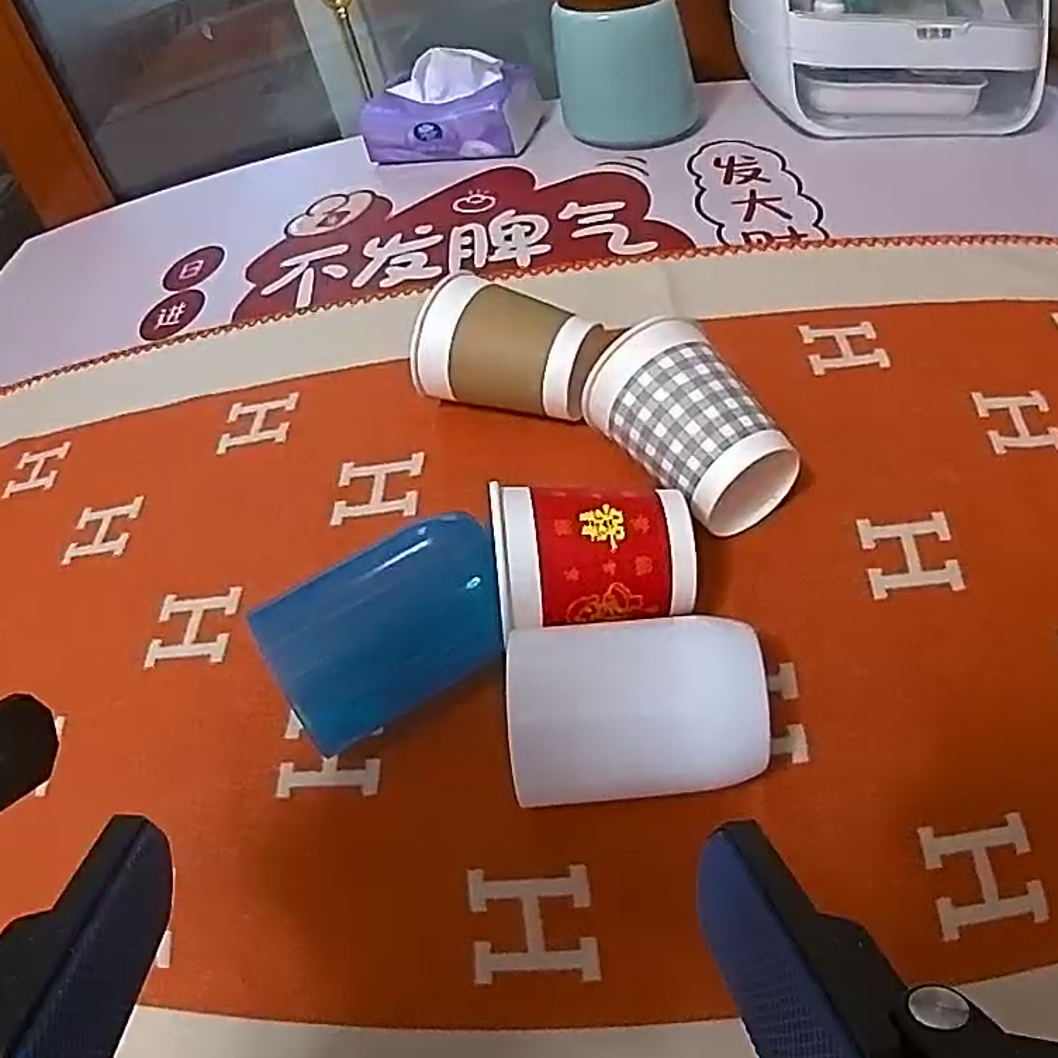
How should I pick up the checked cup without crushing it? Grip its sides gently
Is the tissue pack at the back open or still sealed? It is open, with a white tissue sticking out of the top.
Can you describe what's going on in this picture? Two gripper fingers reach toward several cups lying on an orange cloth patterned with pale H shapes, with a tissue box and other containers at the back of the table.
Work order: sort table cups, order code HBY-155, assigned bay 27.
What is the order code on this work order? HBY-155
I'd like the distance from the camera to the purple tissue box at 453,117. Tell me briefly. Looks like 63.1 cm.
